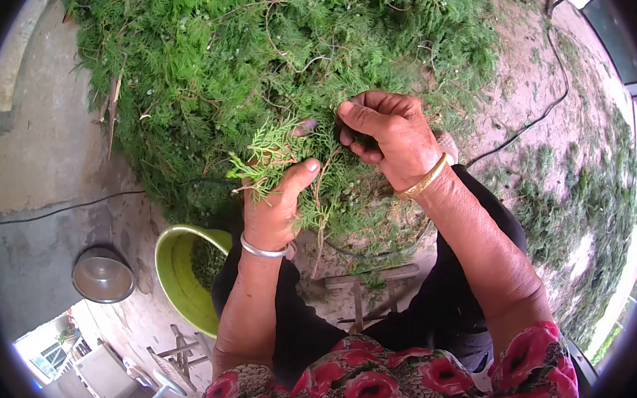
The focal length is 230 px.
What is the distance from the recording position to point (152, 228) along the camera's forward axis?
0.861 meters

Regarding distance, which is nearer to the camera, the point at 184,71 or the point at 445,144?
the point at 184,71

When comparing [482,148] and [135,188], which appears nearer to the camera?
[482,148]

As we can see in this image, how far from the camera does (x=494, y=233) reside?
167 mm

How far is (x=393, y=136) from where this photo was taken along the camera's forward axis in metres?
0.163

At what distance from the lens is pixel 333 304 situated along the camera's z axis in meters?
0.750

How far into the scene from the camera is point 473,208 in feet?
0.553

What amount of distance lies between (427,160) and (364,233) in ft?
1.829

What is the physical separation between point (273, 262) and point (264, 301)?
54 millimetres

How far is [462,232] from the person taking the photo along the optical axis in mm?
180

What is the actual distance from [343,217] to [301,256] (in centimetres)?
20.1

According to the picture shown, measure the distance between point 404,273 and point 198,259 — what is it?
770mm

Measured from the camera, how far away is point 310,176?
220mm

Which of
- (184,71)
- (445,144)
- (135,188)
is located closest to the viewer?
(184,71)

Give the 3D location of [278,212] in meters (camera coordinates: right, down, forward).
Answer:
(-0.037, 0.013, 0.205)

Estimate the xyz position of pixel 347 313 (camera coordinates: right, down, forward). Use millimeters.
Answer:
(109, 432, 759)

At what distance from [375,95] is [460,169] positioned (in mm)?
284

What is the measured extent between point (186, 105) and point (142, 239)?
0.877 metres

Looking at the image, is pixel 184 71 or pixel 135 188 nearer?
pixel 184 71

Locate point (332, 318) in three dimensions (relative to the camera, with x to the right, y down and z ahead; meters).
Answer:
(0.052, 0.454, 0.765)

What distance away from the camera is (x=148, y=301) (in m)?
0.993

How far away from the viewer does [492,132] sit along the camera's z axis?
0.544m

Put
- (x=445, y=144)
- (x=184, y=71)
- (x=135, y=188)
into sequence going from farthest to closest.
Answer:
(x=135, y=188) → (x=445, y=144) → (x=184, y=71)
